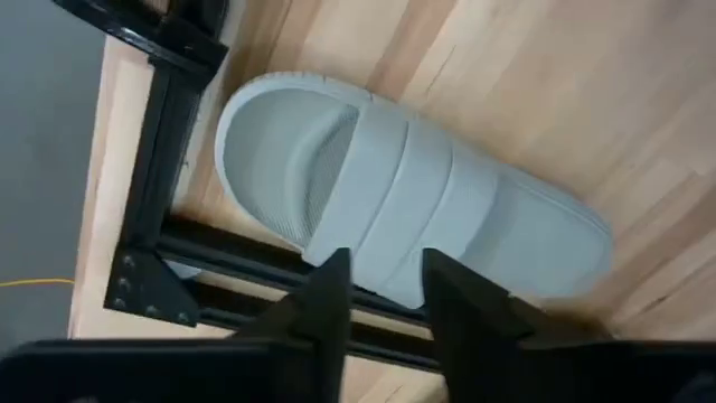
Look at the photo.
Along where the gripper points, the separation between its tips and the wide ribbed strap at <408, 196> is 0.061 m.
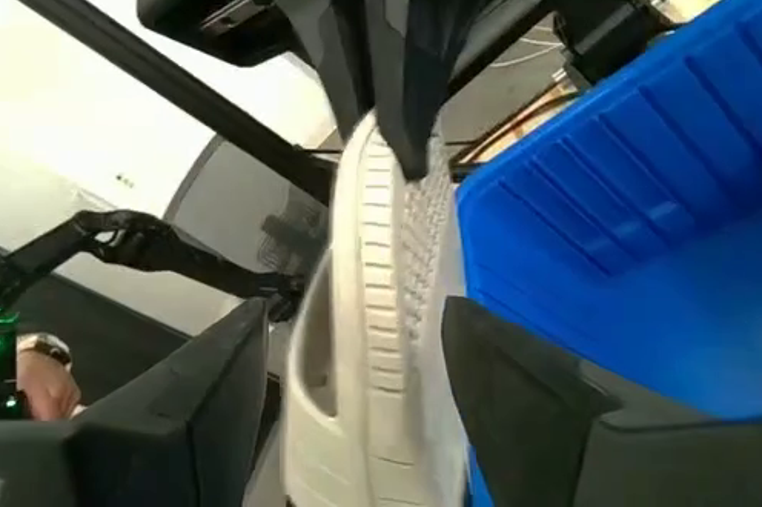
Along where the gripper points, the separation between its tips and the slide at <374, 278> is 0.021 m.
